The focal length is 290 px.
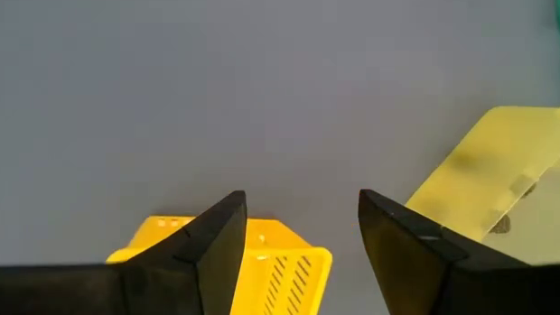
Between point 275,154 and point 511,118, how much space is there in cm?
17.6

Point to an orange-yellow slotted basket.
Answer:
[252, 255]

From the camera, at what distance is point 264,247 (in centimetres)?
15.0

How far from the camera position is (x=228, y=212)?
0.083 metres

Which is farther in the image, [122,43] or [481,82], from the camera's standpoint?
[481,82]

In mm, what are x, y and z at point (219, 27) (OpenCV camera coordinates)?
(-34, -72, 161)

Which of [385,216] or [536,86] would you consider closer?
[385,216]

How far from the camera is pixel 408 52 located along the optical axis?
200 mm

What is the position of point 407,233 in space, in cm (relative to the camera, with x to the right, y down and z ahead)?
(3.2, 1.9, 7.5)

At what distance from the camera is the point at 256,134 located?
188 millimetres

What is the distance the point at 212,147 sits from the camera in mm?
182

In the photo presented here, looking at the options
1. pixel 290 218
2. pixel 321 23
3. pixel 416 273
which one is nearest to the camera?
pixel 416 273

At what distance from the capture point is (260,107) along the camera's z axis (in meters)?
0.183

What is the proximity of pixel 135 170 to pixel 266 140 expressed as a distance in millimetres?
81

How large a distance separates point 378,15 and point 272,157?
0.371ft

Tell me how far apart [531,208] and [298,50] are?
0.871 feet

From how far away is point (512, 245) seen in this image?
268 mm

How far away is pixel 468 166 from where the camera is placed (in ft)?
0.720
